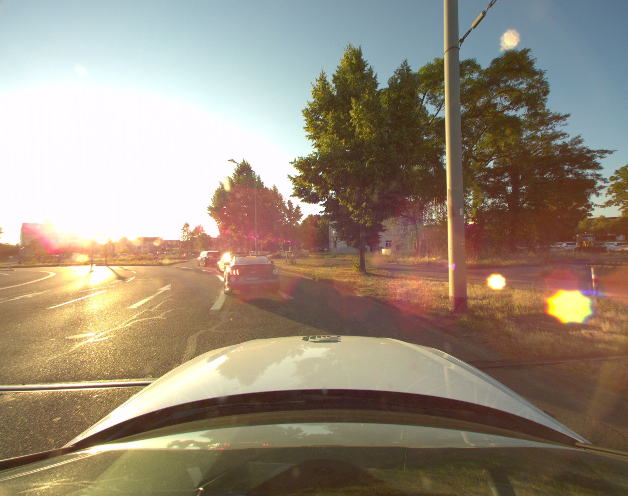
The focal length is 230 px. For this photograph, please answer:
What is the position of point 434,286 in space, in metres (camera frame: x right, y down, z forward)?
(3.80, 1.28, 7.68)

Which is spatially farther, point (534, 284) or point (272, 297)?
point (534, 284)

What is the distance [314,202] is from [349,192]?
15.0 feet

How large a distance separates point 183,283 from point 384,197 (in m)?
9.57

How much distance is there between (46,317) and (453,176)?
30.3ft

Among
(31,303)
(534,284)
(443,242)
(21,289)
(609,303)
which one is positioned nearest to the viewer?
(609,303)

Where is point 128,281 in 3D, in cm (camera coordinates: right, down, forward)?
(-898, 162, 1108)

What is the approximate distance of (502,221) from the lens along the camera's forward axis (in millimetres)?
21537

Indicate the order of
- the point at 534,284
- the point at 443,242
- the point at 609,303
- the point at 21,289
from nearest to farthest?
the point at 609,303 < the point at 534,284 < the point at 21,289 < the point at 443,242

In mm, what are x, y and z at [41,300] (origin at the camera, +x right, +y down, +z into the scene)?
(-8100, 1562, 6874)

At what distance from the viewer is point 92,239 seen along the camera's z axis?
126 ft

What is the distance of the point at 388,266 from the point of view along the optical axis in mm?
16283

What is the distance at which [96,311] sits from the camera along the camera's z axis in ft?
18.6

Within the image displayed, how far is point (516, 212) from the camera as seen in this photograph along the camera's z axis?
21622 mm

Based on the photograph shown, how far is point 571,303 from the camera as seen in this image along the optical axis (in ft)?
17.4

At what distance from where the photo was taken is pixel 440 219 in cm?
2705

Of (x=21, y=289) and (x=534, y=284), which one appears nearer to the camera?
(x=534, y=284)

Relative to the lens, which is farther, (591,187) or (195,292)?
(591,187)

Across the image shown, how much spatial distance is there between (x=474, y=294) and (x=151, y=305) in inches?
343

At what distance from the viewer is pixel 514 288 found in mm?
6842

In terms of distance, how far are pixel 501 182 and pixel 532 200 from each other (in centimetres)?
282

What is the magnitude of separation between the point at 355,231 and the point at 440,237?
9.77 m

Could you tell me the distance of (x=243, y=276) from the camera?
745 centimetres
